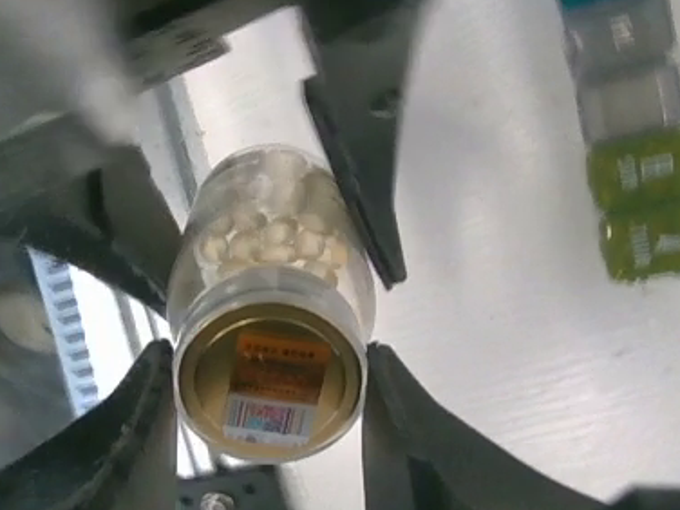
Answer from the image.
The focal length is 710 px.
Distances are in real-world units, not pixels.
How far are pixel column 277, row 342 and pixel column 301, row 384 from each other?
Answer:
0.010 m
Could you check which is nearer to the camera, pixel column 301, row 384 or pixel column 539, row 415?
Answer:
pixel column 301, row 384
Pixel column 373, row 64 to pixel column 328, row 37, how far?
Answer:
0.023 m
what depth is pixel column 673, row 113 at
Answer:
0.295 m
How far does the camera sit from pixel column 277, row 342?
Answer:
0.136 m
